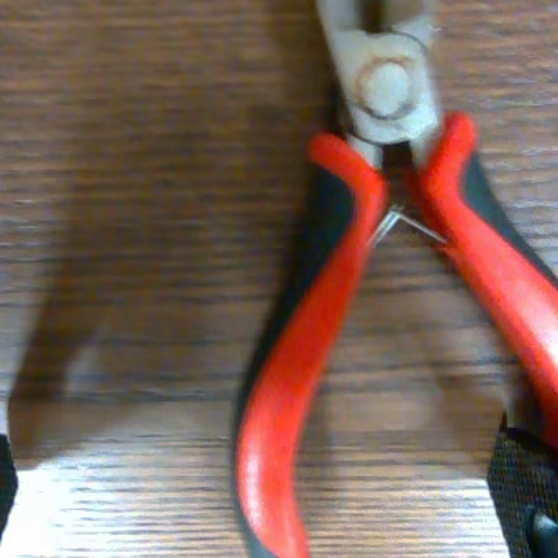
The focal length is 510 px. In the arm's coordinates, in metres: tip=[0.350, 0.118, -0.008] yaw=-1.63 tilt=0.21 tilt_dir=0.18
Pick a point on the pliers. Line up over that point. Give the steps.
Pliers: pixel (544, 326)
Spot straight below the gripper: (251, 459)
Gap right in the picture ~ 0.048 m
Gap up in the picture ~ 0.029 m
Picture right, in the arm's axes = (cos(yaw), sin(yaw)) = (cos(-1.63), sin(-1.63)) = (-0.059, -0.998)
Picture up, in the arm's axes = (-sin(yaw), cos(yaw)) = (0.998, -0.059)
Move = gap right * picture right + gap up * picture up = 0.048 * (-0.059, -0.998) + 0.029 * (0.998, -0.059) = (0.026, -0.050) m
Goal = tip + move = (0.350, 0.118) + (0.026, -0.050) = (0.376, 0.068) m
Length of the move = sqrt(0.026**2 + (-0.050)**2) = 0.056 m
Already lined up (within 0.02 m)? 0.056 >= 0.02, so no
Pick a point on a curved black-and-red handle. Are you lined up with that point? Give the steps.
Curved black-and-red handle: pixel (349, 185)
Spot straight below the gripper: (251, 459)
Gap right in the picture ~ 0.016 m
Gap up in the picture ~ 0.051 m
Picture right, in the arm's axes = (cos(yaw), sin(yaw)) = (cos(-1.63), sin(-1.63)) = (-0.059, -0.998)
Picture up, in the arm's axes = (-sin(yaw), cos(yaw)) = (0.998, -0.059)
Move = gap right * picture right + gap up * picture up = 0.016 * (-0.059, -0.998) + 0.051 * (0.998, -0.059) = (0.050, -0.019) m
Goal = tip + move = (0.350, 0.118) + (0.050, -0.019) = (0.400, 0.099) m
Length of the move = sqrt(0.050**2 + (-0.019)**2) = 0.053 m
Lined up (within 0.02 m)? 0.053 >= 0.02, so no
